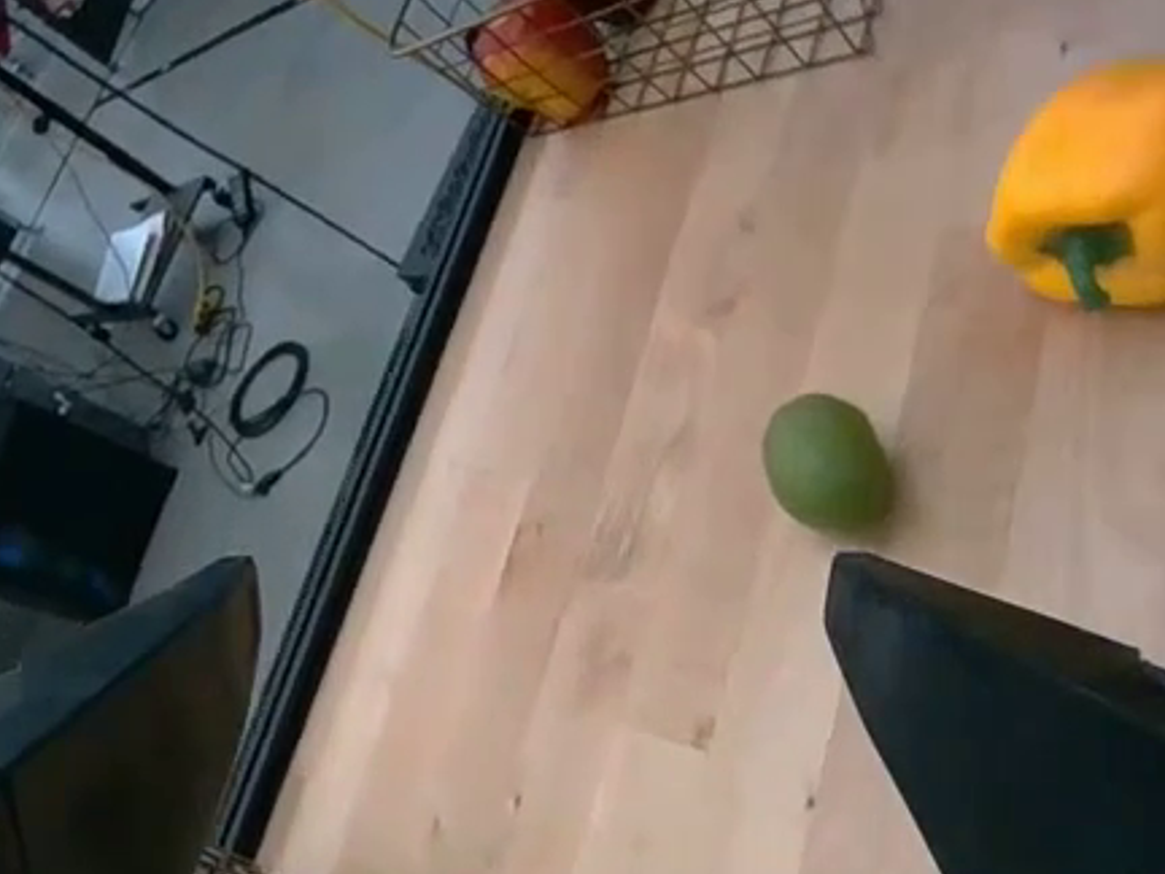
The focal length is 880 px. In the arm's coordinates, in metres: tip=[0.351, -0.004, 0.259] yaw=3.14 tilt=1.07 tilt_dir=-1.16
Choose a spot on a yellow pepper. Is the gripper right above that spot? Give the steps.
Yellow pepper: at (1128, 195)
Spot straight below the gripper: (972, 869)
Offset right in the picture ≈ 0.115 m
Offset up in the picture ≈ 0.184 m
Picture right, in the arm's axes = (cos(yaw), sin(yaw)) = (cos(3.14), sin(3.14)) = (-1.000, 0.002)
Picture up, in the arm's axes = (-sin(yaw), cos(yaw)) = (-0.002, -1.000)
Move = offset right * picture right + offset up * picture up = 0.115 * (-1.000, 0.002) + 0.184 * (-0.002, -1.000) = (-0.115, -0.184) m
Target = tip + move = (0.351, -0.004) + (-0.115, -0.184) = (0.236, -0.188) m
Length of the move = sqrt((-0.115)^2 + (-0.184)^2) = 0.217 m
Lined up (within 0.02 m)? 0.217 >= 0.02, so no
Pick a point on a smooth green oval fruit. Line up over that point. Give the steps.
Smooth green oval fruit: at (826, 465)
Spot straight below the gripper: (972, 869)
Offset right in the picture ≈ -0.004 m
Offset up in the picture ≈ 0.140 m
Picture right, in the arm's axes = (cos(yaw), sin(yaw)) = (cos(3.14), sin(3.14)) = (-1.000, 0.002)
Picture up, in the arm's axes = (-sin(yaw), cos(yaw)) = (-0.002, -1.000)
Move = offset right * picture right + offset up * picture up = -0.004 * (-1.000, 0.002) + 0.140 * (-0.002, -1.000) = (0.004, -0.140) m
Target = tip + move = (0.351, -0.004) + (0.004, -0.140) = (0.355, -0.144) m
Length of the move = sqrt(0.004^2 + (-0.140)^2) = 0.140 m
Lined up to begin with (within 0.02 m)? 0.140 >= 0.02, so no
